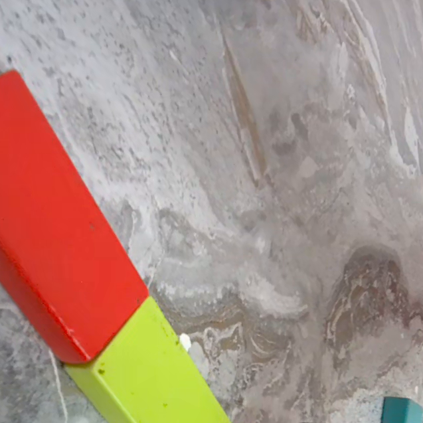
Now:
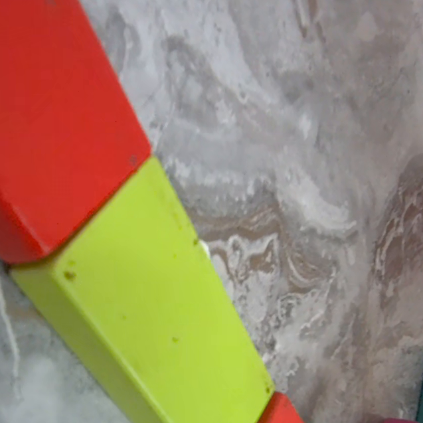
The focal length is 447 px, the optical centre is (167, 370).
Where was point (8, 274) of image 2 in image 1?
[63, 368]
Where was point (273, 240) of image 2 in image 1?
[238, 327]
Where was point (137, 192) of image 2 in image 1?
[140, 319]
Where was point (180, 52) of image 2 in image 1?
[167, 217]
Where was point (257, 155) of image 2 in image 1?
[224, 271]
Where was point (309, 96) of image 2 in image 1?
[262, 224]
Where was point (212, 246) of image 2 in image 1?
[192, 336]
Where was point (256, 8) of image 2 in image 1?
[220, 177]
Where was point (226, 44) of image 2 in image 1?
[199, 205]
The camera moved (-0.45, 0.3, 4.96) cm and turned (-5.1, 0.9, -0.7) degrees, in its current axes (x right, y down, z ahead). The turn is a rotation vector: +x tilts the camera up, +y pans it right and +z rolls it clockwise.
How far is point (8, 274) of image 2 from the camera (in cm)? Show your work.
Same point in image 1: (63, 368)
Lens distortion: small, but non-square pixels can throw off triangulation
Depth by eye ~ 7.7 cm
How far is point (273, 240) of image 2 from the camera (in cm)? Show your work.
Same point in image 1: (238, 327)
Lens distortion: small, but non-square pixels can throw off triangulation
Depth by eye ~ 12.9 cm
